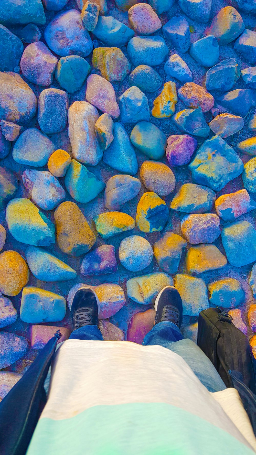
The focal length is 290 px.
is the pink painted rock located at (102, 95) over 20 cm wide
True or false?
false
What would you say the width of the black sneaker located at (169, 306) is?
11.0 cm
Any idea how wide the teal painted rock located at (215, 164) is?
20.9 cm
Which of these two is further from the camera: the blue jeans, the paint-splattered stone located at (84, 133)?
the paint-splattered stone
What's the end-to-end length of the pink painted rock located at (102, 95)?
20.4 cm
